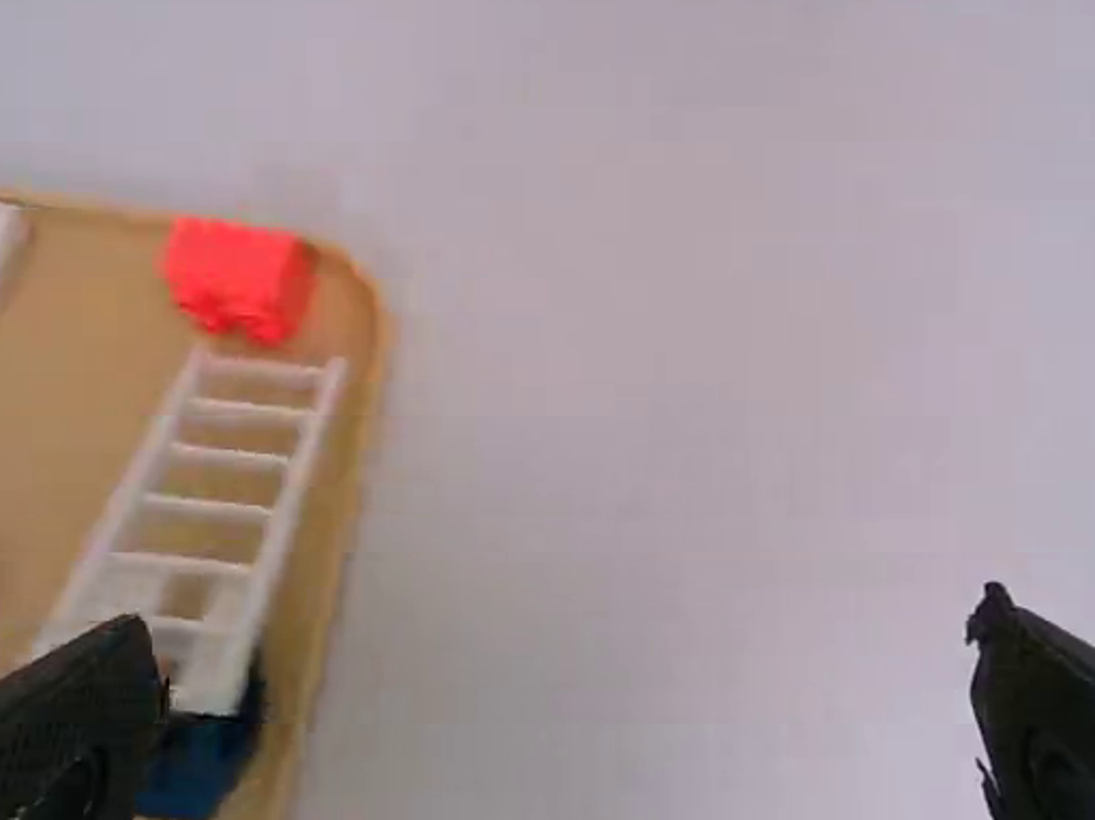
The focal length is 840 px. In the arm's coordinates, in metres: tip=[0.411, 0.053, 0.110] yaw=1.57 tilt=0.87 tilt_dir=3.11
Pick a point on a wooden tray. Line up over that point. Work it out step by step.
Wooden tray: pixel (5, 412)
Going straight down, the gripper lands at: (552, 695)
Offset right in the image ≈ -0.159 m
Offset up in the image ≈ 0.076 m
Image right, in the arm's axes = (cos(yaw), sin(yaw)) = (cos(1.57), sin(1.57)) = (0.001, 1.000)
Image up, in the arm's axes = (-sin(yaw), cos(yaw)) = (-1.000, 0.001)
Move = offset right × image right + offset up × image up = -0.159 × (0.001, 1.000) + 0.076 × (-1.000, 0.001) = (-0.076, -0.159) m
Goal = tip + move = (0.411, 0.053) + (-0.076, -0.159) = (0.335, -0.106) m
Length of the move = √((-0.076)² + (-0.159)²) = 0.176 m
Lined up before moving (within 0.02 m)? 0.176 ≥ 0.02, so no
